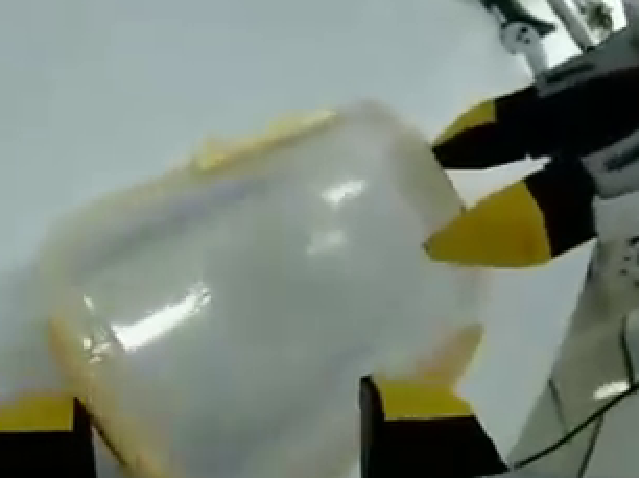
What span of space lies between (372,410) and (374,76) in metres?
0.297

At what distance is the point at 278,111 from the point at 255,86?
0.021m

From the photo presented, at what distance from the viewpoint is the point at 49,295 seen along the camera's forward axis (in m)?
0.147

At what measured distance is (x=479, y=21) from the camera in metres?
0.601

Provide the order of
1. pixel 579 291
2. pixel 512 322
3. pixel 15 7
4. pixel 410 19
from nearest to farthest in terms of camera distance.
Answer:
pixel 15 7 → pixel 512 322 → pixel 410 19 → pixel 579 291

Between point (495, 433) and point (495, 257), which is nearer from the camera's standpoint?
point (495, 257)

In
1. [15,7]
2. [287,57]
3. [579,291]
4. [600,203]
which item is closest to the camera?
[600,203]

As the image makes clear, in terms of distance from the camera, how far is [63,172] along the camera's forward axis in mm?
167

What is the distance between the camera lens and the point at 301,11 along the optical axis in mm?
316

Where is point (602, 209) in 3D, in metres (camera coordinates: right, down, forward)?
(0.097, -0.006, 0.128)

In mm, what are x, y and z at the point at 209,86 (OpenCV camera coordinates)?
(-60, -85, 233)

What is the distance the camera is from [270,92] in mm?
261

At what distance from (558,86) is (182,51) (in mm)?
202

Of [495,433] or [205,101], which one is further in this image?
[495,433]

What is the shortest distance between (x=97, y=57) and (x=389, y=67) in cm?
25.0

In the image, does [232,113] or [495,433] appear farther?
[495,433]

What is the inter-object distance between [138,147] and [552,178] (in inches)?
7.02

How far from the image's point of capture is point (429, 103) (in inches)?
15.02

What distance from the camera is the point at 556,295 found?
0.426m

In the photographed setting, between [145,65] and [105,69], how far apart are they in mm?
23

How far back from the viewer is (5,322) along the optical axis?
0.134 meters

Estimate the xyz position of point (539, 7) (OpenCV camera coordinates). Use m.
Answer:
(0.741, -0.684, 1.144)

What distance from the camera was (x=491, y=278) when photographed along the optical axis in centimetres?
34.9
